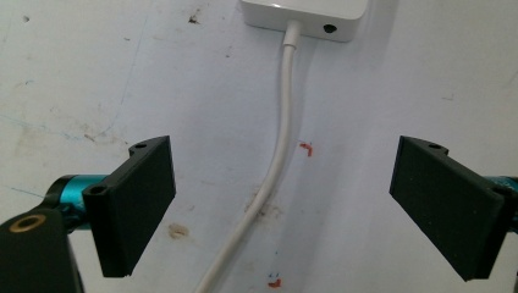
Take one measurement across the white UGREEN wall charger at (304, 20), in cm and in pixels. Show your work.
Real span ≈ 8.0 cm
Edges: (244, 20), (358, 20)
Span in pixels = 358 − 244 = 114 px
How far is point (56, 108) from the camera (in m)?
0.220
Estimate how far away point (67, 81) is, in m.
0.221
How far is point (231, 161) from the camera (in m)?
0.195
